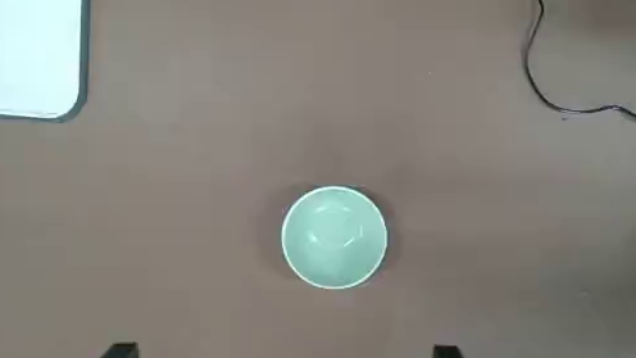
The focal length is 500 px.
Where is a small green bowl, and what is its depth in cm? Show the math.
Position in the image: (334, 229)
Endpoints: (281, 238), (386, 238)
Size in pixels = 386 - 281 = 105 px
Real size ≈ 12.7 cm
Distance = focal length * real size / size in pixels = 500 * 12.7 / 105 = 60.5 cm
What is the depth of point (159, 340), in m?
0.649
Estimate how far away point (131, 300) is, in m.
0.644
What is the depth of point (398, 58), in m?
0.599
